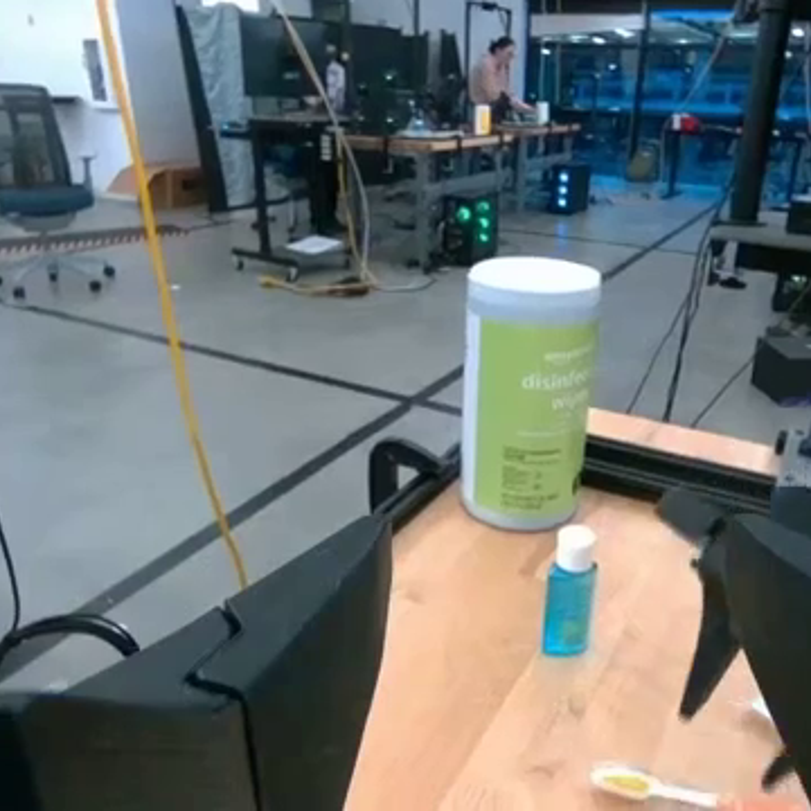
1. tcp to the toothbrush at (609, 776) along the approach axis, how far
[cm] Format: JSON
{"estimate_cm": 21.1}
2. gap between jaw tips and the small bottle at (575, 566) in cm? Format: JSON
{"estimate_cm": 35.6}
3. Relative to where the hand is now, is the toothbrush at (609, 776) left or right? Format: JSON
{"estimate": "right"}
4. To point directly at the toothbrush at (609, 776), which way does the arm need to shift in the wrist camera view, upward or downward? Format: JSON
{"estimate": "down"}
